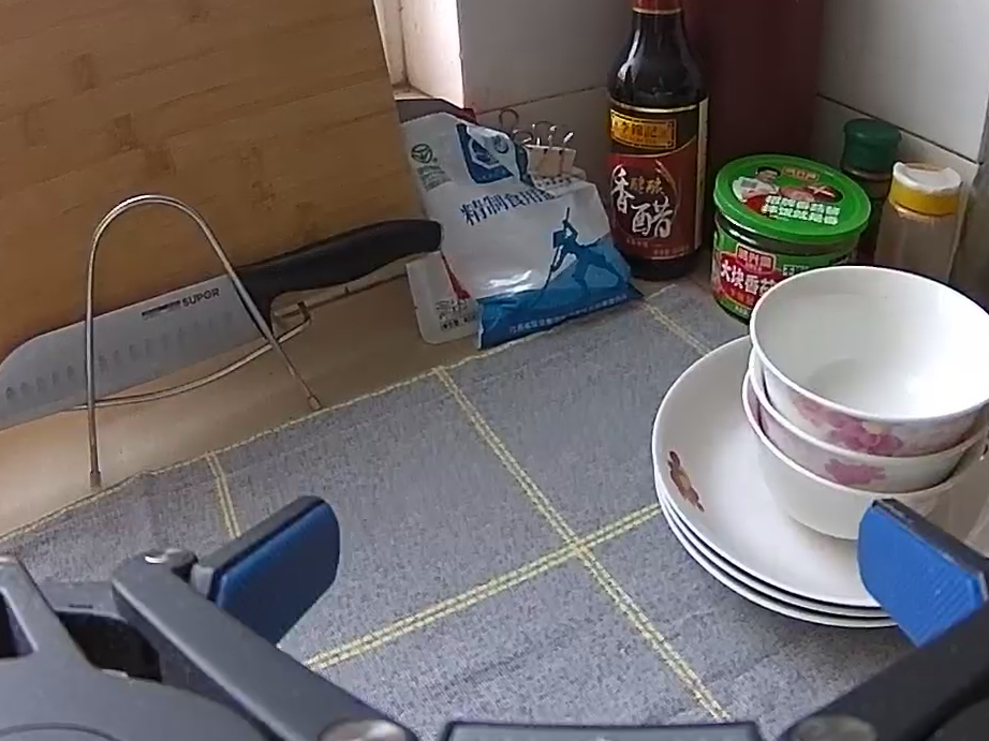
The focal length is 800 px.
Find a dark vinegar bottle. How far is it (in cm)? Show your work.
Position in the image: (659, 106)
Endpoints: (608, 100), (706, 100)
Size in the image = 706 − 608 = 98 px
Physical size ≈ 6.3 cm
Distance from the camera = focal length × physical size ÷ size in the image = 800 × 6.3 ÷ 98 = 51.4 cm
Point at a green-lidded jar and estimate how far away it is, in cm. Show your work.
Position in the image: (790, 218)
Endpoints: (714, 235), (858, 239)
Size in the image = √((858 − 714)² + (239 − 235)²) = 144 px
Physical size ≈ 9.1 cm
Distance from the camera = focal length × physical size ÷ size in the image = 800 × 9.1 ÷ 144 = 50.6 cm
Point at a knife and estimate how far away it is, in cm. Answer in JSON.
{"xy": [164, 334], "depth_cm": 39.7}
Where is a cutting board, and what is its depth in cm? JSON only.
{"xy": [193, 53], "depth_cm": 39.0}
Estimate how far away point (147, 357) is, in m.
0.396
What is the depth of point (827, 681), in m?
0.299
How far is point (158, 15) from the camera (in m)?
0.373
